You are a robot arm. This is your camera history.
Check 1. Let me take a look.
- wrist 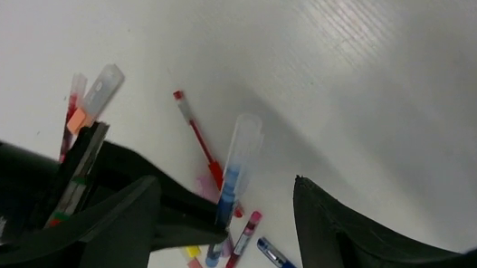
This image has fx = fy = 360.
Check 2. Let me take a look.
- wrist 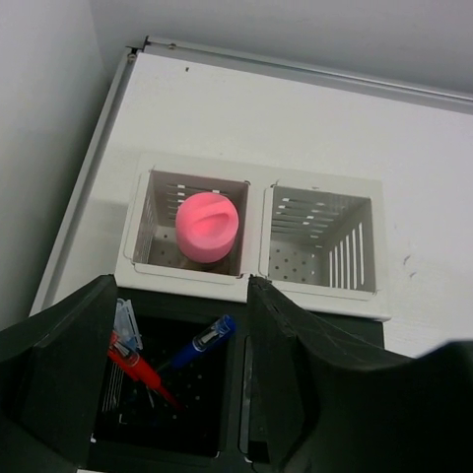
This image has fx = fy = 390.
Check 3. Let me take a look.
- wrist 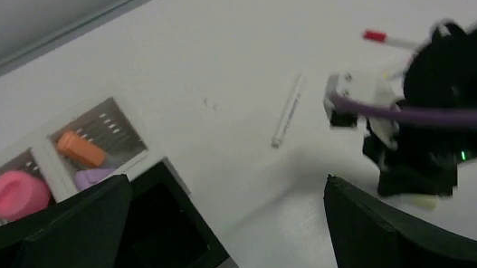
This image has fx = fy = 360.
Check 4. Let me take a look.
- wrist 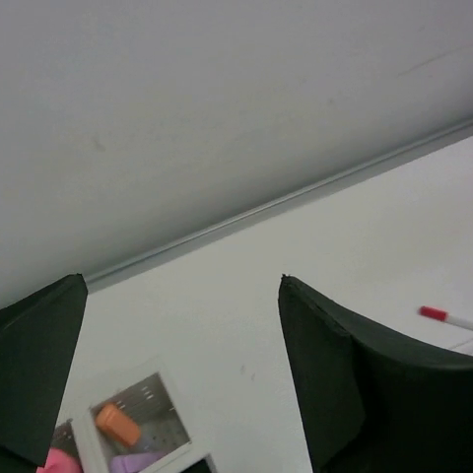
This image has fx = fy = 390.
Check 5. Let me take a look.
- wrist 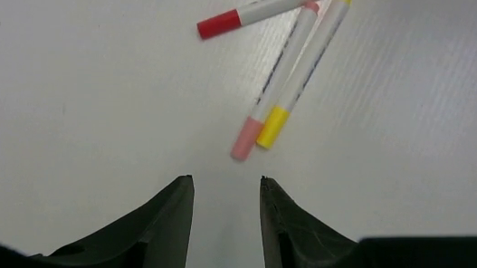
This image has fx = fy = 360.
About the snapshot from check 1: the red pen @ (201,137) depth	0.38 m
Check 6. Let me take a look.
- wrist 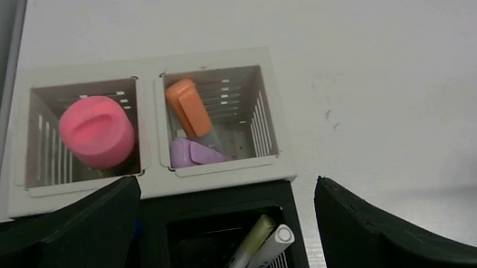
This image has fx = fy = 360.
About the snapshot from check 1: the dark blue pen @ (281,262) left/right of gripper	right
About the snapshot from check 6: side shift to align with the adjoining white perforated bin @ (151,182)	left 0.05 m
